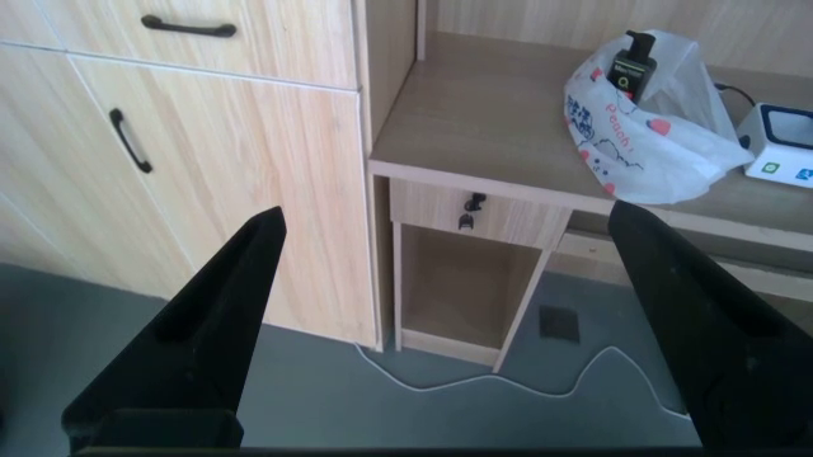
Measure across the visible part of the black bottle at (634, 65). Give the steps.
True size ≈ 5.7 cm
Opposite edges: (616, 57), (652, 73)
Size in the image = √((652 - 616)² + (73 - 57)²) = 39 px
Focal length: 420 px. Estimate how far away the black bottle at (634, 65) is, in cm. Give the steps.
Distance from the camera = focal length × true size / size in the image = 420 × 5.7 / 39 = 61.4 cm
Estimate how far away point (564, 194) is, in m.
0.57
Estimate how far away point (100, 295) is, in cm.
119.2
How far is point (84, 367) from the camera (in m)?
1.07
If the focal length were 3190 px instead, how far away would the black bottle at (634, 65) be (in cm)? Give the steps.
Distance from the camera = focal length × true size / size in the image = 3190 × 5.7 / 39 = 466.2 cm
